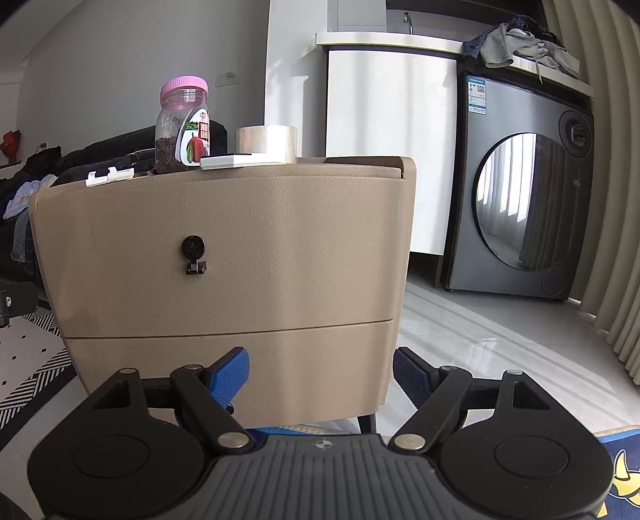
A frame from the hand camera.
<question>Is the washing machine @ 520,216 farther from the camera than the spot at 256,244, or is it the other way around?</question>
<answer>The washing machine @ 520,216</answer>
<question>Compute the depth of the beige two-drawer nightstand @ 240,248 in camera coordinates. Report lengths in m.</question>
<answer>0.261 meters</answer>
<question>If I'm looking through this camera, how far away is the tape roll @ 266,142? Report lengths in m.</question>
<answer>0.352 meters</answer>
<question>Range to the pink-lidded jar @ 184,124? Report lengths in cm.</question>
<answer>28.3 centimeters</answer>
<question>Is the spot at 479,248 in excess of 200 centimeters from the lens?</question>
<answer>No</answer>
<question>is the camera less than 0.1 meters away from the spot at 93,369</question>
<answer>No</answer>
